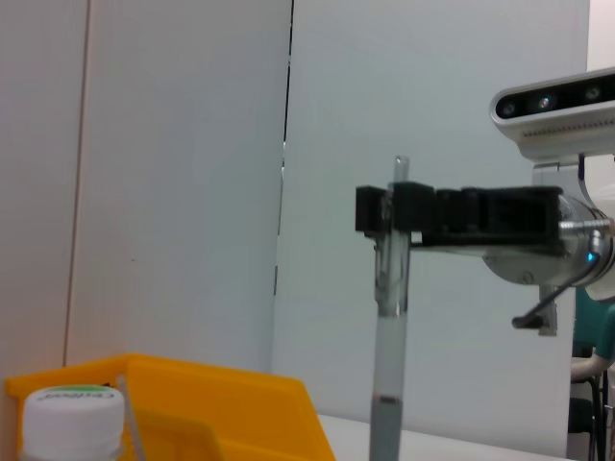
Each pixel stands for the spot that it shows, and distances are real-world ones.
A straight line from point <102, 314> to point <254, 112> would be 36.7 centimeters long.
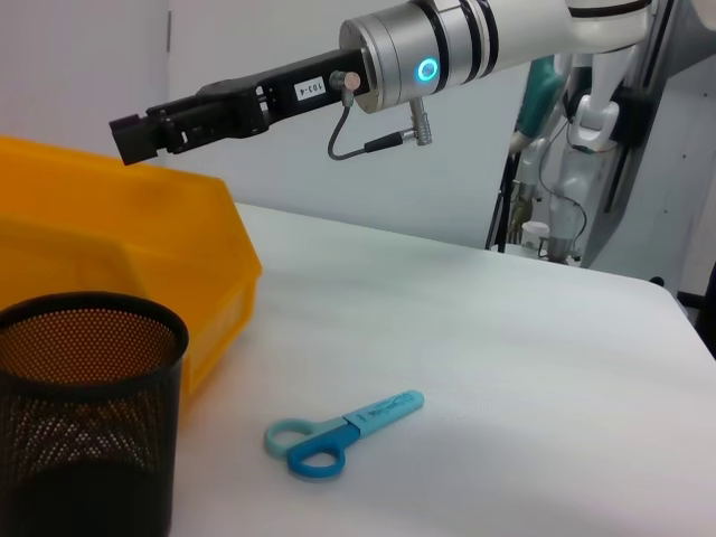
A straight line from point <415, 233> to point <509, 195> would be 167.1 centimeters long.
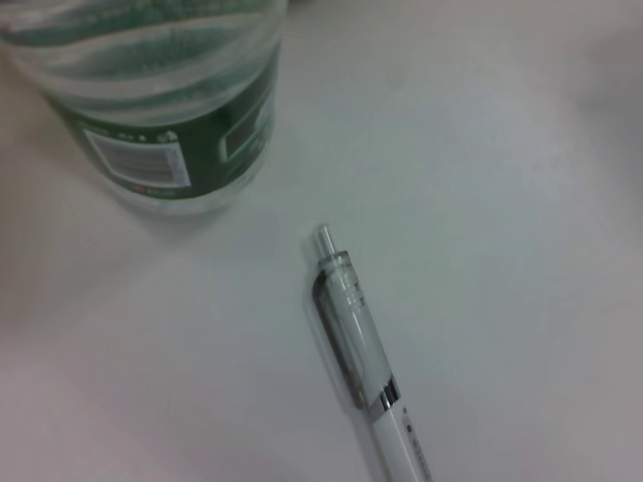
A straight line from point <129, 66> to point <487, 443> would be 15.8 centimeters long.
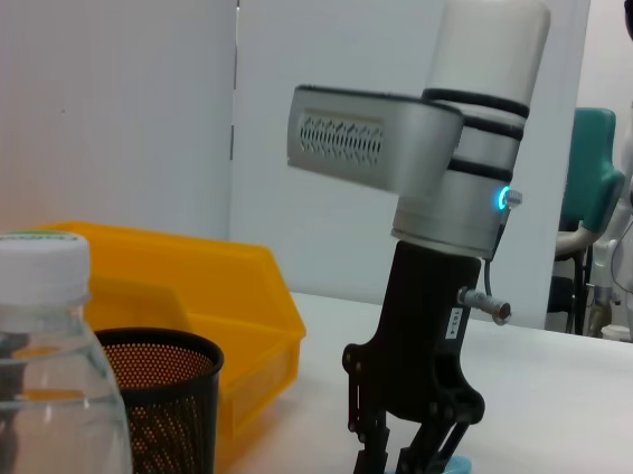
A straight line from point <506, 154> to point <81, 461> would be 24.7 centimeters long.
